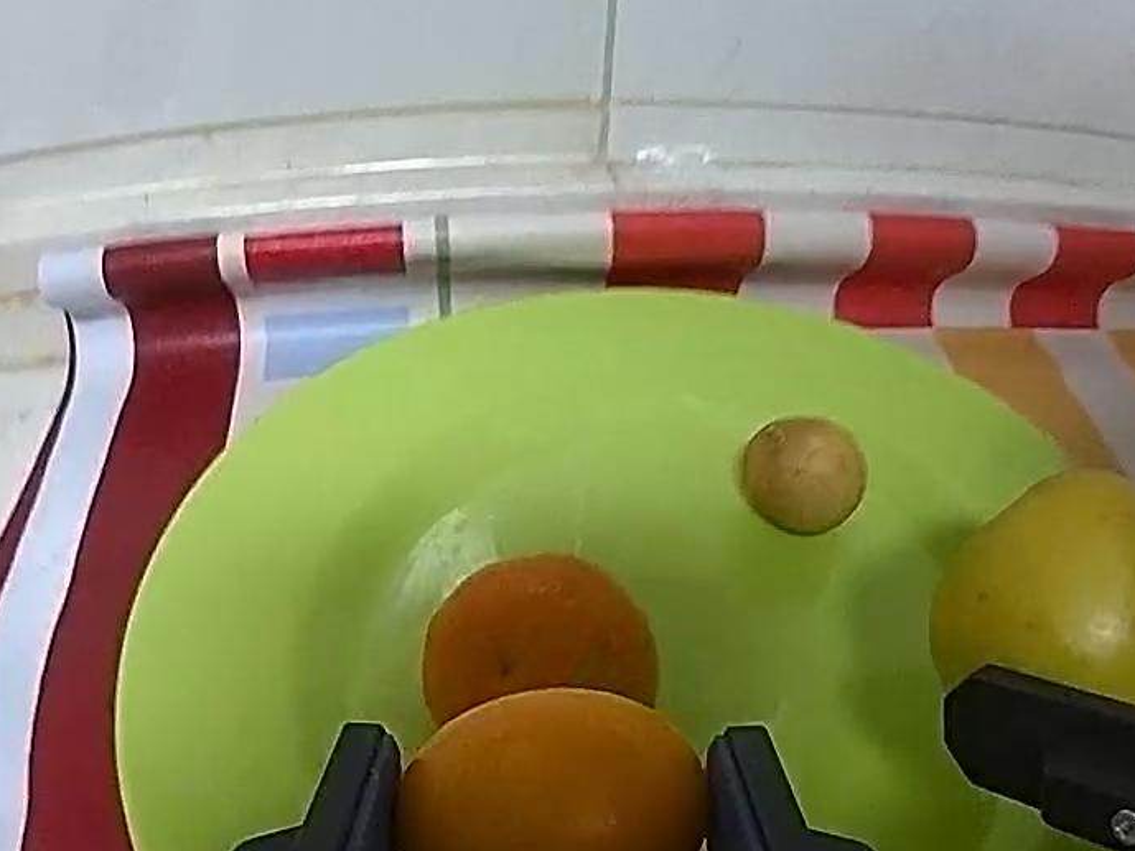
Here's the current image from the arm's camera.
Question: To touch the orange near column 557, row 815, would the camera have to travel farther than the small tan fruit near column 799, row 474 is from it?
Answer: No

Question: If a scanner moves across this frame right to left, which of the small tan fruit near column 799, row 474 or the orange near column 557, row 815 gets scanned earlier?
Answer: The small tan fruit

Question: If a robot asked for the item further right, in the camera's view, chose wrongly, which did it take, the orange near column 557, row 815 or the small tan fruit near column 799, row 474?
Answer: The orange

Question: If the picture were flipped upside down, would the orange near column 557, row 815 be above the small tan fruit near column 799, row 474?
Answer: Yes

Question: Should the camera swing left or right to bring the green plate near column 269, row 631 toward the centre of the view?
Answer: Left

